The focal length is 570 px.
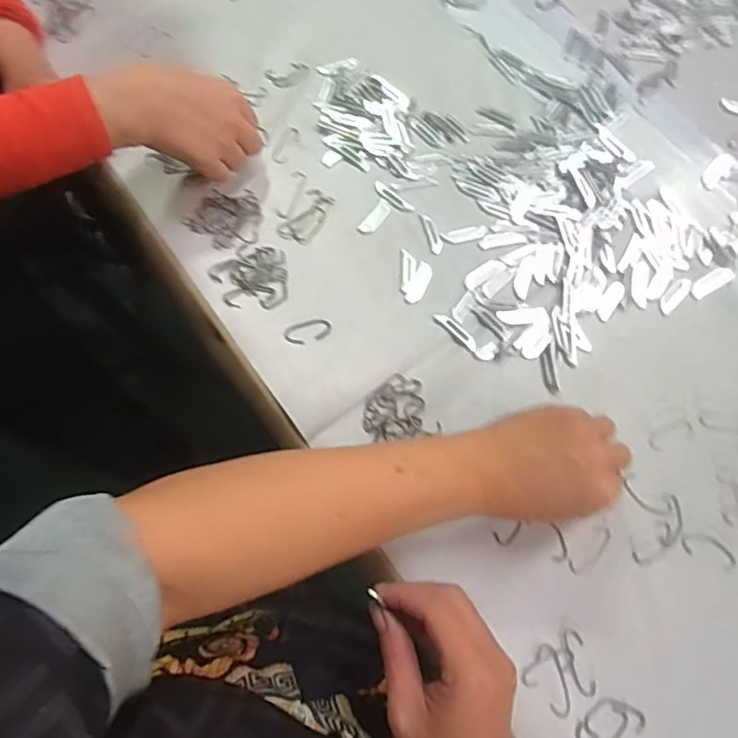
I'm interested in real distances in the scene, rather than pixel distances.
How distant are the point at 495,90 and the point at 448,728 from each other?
52.7 cm

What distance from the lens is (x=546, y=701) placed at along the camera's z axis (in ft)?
1.309

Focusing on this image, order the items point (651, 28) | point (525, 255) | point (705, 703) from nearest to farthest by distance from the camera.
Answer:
1. point (705, 703)
2. point (525, 255)
3. point (651, 28)

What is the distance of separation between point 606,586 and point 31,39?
2.270ft

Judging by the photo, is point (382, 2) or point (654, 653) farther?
point (382, 2)

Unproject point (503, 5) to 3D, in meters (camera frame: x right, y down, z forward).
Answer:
(0.144, -0.391, 0.584)

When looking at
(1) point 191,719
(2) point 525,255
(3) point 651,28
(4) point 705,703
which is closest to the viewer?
(1) point 191,719

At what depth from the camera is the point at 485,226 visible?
1.655ft

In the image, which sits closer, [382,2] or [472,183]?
[472,183]

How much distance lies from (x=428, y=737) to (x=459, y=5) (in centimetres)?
64.1

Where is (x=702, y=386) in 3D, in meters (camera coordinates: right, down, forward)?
(0.272, 0.012, 0.472)

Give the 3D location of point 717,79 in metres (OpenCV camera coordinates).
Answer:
(0.354, -0.297, 0.567)

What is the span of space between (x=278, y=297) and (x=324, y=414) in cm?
11.1

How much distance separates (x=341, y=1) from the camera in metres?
0.581

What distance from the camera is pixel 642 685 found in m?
0.406

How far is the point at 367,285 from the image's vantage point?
1.600 feet

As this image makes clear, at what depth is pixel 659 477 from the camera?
0.443 meters

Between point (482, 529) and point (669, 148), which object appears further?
point (669, 148)

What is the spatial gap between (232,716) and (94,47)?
598 mm

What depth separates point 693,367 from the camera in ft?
1.572

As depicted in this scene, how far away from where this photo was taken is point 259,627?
1.454 ft

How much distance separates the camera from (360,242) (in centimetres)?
49.9

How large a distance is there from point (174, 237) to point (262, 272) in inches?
3.44
